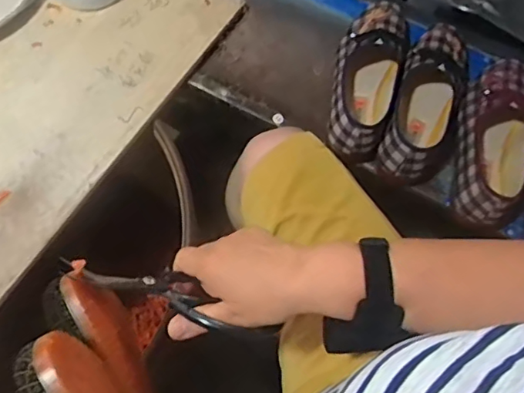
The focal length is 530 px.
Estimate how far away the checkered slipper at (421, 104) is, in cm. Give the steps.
Edge pixels: (453, 27), (402, 184)
Actual size across the view ≈ 20.9 cm
Size in the image = √((453 - 402)² + (184 - 27)²) = 165 px
Distance from the camera = focal length · actual size / size in the image = 530 · 20.9 / 165 = 67.1 cm
